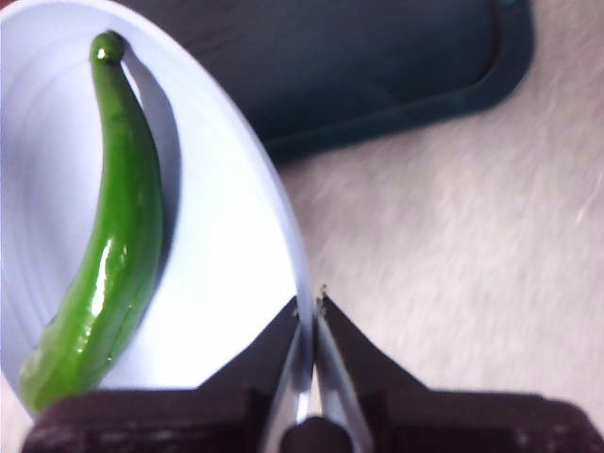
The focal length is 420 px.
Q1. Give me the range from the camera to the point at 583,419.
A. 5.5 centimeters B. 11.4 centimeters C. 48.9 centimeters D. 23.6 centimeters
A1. A

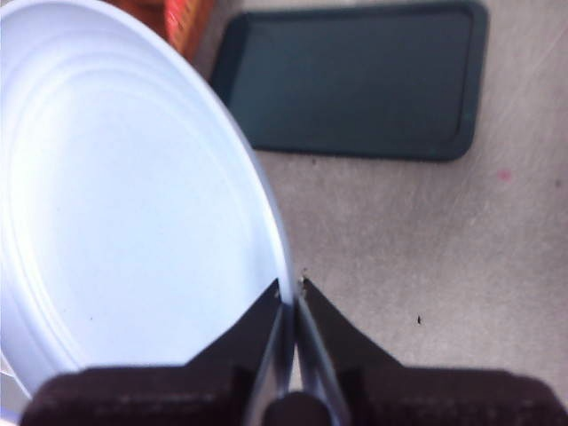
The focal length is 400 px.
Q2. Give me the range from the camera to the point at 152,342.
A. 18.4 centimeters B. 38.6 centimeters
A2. A

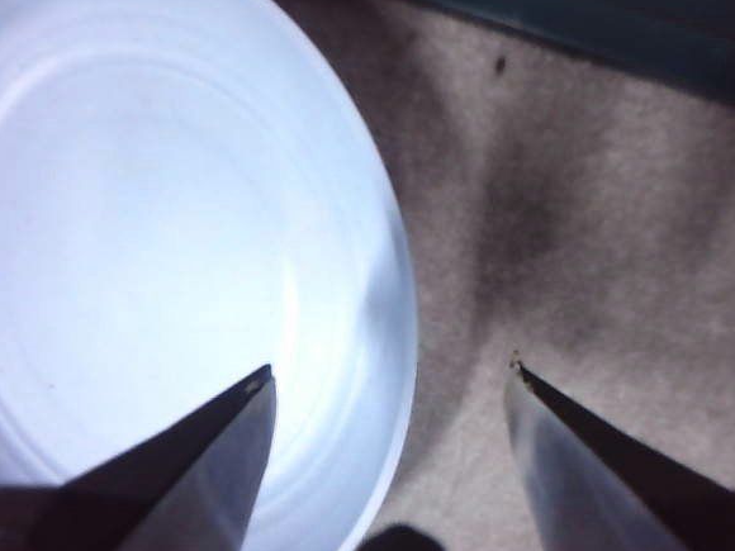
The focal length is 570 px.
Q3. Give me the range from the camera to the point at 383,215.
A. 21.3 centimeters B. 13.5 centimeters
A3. B

